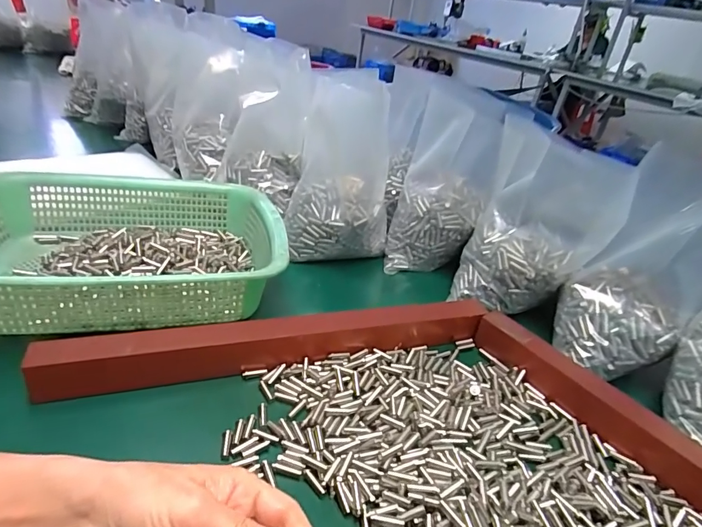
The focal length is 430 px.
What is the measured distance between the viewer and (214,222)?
21.35 inches

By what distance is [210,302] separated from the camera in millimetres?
390

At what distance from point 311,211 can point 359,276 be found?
0.105 m

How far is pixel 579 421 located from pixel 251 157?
471 millimetres

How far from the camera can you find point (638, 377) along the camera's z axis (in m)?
0.433

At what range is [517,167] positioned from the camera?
17.69 inches

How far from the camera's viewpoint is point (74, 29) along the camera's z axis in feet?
4.579

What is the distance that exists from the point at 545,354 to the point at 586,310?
0.064 meters

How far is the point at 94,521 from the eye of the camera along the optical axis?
20.3 cm

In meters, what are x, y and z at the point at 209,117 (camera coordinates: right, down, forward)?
(-0.221, -0.229, 0.667)

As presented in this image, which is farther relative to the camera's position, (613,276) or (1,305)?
(613,276)

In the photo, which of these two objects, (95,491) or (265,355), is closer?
(95,491)

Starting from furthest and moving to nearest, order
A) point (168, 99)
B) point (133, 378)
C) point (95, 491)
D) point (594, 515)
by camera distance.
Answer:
1. point (168, 99)
2. point (133, 378)
3. point (594, 515)
4. point (95, 491)

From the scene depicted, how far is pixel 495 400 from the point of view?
0.376m

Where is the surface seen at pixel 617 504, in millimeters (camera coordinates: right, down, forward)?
(189, 171, 302)

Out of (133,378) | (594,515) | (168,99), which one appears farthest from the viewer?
(168,99)

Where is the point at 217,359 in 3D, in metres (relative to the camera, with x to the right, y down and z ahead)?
(-0.111, 0.080, 0.353)

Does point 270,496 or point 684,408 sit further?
point 684,408

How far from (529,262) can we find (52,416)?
17.63 inches

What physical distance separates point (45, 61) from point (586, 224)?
1.594 metres

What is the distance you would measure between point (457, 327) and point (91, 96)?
0.880 m

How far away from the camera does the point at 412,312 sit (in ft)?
1.376

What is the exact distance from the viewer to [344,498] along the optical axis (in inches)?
11.14
